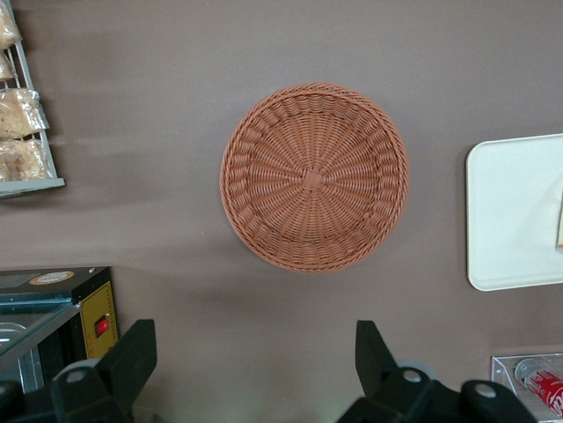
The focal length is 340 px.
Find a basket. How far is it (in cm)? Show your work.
Location: (315, 166)
Edge pixels: (314, 83), (314, 271)
Apparent size = 271 − 83 = 188 px
True size ≈ 29.2 cm
Distance from the camera = focal length × true size ÷ apparent size = 340 × 29.2 ÷ 188 = 52.8 cm
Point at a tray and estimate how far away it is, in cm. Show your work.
Location: (515, 175)
Edge pixels: (514, 138), (514, 287)
Apparent size = 287 − 138 = 149 px
True size ≈ 26.8 cm
Distance from the camera = focal length × true size ÷ apparent size = 340 × 26.8 ÷ 149 = 61.2 cm
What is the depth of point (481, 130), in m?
0.58
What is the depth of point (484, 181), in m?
0.59
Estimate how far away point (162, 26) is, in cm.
54.3
